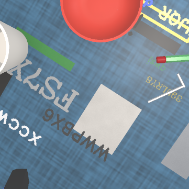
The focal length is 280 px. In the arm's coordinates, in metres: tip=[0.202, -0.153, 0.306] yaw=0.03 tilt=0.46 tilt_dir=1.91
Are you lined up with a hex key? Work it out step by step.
Hex key: pixel (170, 91)
Where the gripper would land: (129, 92)
Error right in the image ≈ 0.052 m
Error up in the image ≈ 0.002 m
Image right, in the arm's axes = (cos(yaw), sin(yaw)) = (cos(0.03), sin(0.03)) = (1.000, 0.030)
Image up, in the arm's axes = (-sin(yaw), cos(yaw)) = (-0.030, 1.000)
Move = error right * image right + error up * image up = 0.052 * (1.000, 0.030) + 0.002 * (-0.030, 1.000) = (0.052, 0.004) m
Target = tip + move = (0.202, -0.153) + (0.052, 0.004) = (0.254, -0.149) m
Length of the move = sqrt(0.052^2 + 0.004^2) = 0.052 m
Lined up (within 0.02 m)? 0.052 >= 0.02, so no
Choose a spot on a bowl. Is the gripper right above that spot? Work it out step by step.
Bowl: pixel (101, 0)
Where the gripper would land: (129, 92)
Error right in the image ≈ -0.034 m
Error up in the image ≈ 0.116 m
Image right, in the arm's axes = (cos(yaw), sin(yaw)) = (cos(0.03), sin(0.03)) = (1.000, 0.030)
Image up, in the arm's axes = (-sin(yaw), cos(yaw)) = (-0.030, 1.000)
Move = error right * image right + error up * image up = -0.034 * (1.000, 0.030) + 0.116 * (-0.030, 1.000) = (-0.037, 0.115) m
Target = tip + move = (0.202, -0.153) + (-0.037, 0.115) = (0.165, -0.038) m
Length of the move = sqrt((-0.037)^2 + 0.115^2) = 0.121 m
Lined up (within 0.02 m)? 0.121 >= 0.02, so no
